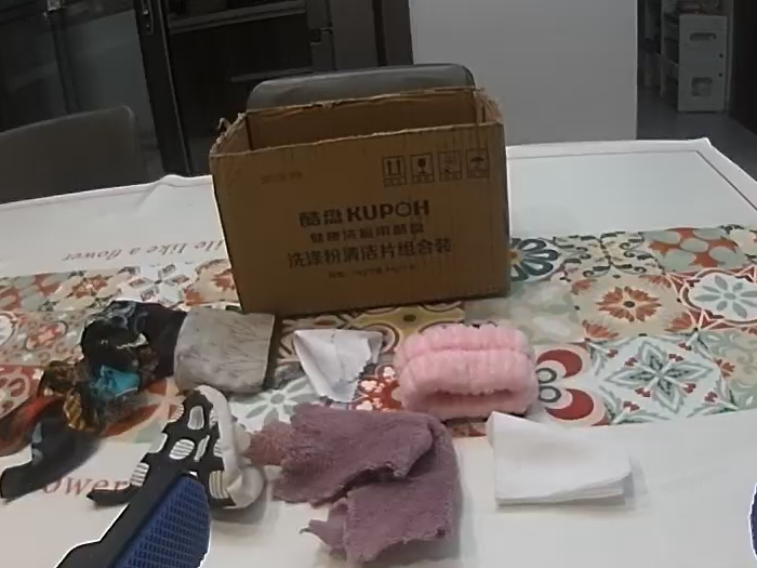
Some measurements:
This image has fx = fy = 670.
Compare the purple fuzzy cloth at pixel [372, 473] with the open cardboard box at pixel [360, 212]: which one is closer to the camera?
the purple fuzzy cloth
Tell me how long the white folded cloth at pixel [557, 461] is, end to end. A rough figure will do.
approximately 80 mm
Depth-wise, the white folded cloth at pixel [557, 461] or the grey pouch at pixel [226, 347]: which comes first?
the white folded cloth
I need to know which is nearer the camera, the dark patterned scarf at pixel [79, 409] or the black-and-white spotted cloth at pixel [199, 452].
the black-and-white spotted cloth
